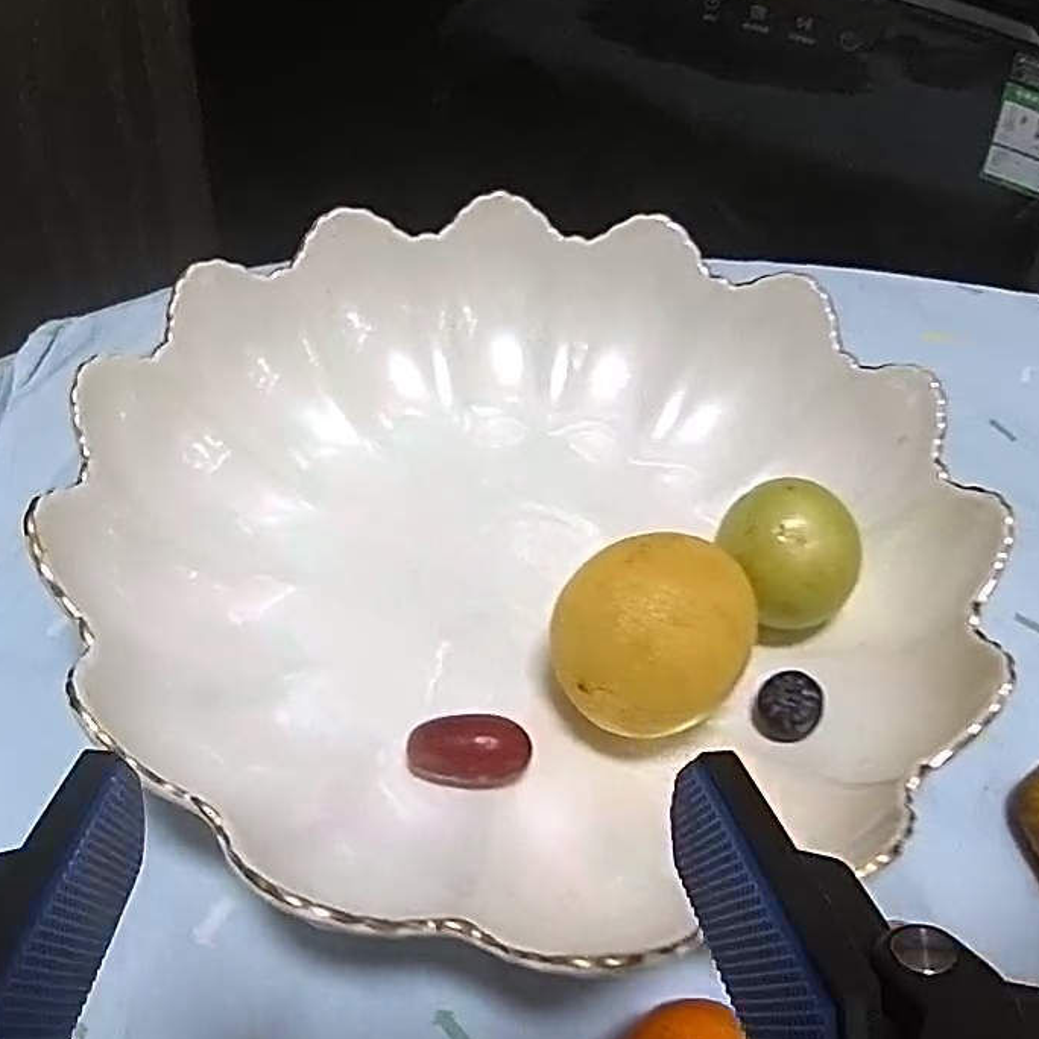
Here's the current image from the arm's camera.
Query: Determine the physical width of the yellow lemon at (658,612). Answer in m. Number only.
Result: 0.057
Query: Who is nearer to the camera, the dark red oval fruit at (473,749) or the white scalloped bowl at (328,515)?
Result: dark red oval fruit
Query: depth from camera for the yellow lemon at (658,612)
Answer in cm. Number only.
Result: 23.0
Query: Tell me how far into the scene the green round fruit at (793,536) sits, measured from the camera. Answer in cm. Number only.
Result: 25.8
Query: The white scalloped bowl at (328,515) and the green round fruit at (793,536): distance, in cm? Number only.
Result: 15.3
